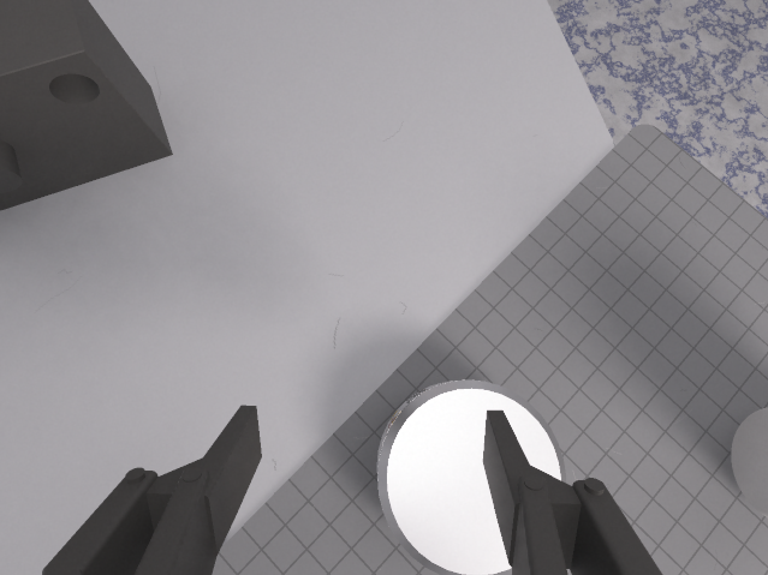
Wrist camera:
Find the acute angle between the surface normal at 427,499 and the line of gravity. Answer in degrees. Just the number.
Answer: 0
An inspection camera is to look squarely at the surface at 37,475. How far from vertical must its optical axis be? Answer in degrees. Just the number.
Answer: 0
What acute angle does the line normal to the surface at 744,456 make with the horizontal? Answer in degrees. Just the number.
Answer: 3
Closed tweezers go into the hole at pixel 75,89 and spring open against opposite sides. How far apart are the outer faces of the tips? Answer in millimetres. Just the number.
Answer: 19
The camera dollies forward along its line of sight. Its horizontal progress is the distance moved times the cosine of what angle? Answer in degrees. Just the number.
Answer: 77
